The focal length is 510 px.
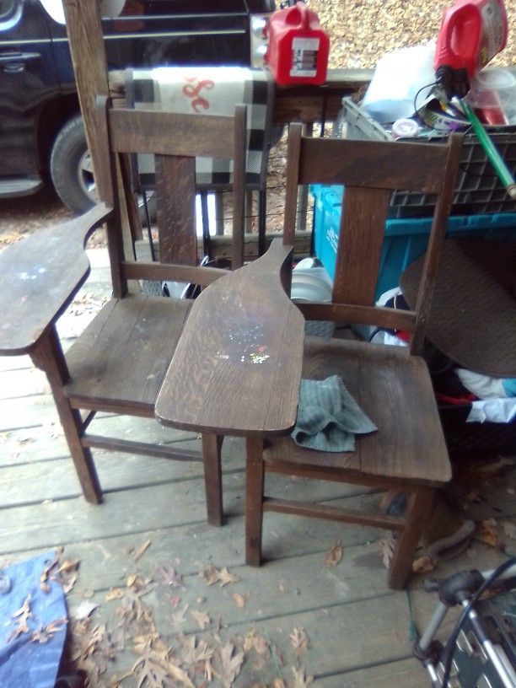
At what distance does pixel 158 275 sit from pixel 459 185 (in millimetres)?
957

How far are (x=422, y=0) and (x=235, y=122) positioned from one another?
5164mm

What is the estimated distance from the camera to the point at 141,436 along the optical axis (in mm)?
1798

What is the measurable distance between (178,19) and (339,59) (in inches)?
102

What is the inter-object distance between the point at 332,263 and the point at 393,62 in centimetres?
68

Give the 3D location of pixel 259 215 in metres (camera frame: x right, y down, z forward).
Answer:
(0.00, -0.50, 2.00)

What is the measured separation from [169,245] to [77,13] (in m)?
0.75

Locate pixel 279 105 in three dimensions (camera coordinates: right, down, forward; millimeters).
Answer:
(77, -858, 1846)

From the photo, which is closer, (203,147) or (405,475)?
(405,475)

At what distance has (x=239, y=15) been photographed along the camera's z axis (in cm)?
247

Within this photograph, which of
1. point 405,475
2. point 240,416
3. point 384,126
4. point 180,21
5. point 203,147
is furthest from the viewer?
point 180,21

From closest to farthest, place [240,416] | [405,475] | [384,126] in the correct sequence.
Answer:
1. [240,416]
2. [405,475]
3. [384,126]

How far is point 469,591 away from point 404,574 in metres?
0.43

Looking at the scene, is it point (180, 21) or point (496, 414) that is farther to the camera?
point (180, 21)

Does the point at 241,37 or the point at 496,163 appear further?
the point at 241,37

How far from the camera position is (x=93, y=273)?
260 cm

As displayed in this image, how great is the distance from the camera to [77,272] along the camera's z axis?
1.16 metres

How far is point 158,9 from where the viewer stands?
2.40 meters

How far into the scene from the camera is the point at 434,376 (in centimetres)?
162

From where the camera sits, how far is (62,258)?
47.4 inches

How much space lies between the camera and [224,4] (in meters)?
2.46

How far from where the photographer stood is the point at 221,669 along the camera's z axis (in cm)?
125

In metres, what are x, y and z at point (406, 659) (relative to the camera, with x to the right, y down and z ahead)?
(0.37, 0.79, 1.27)
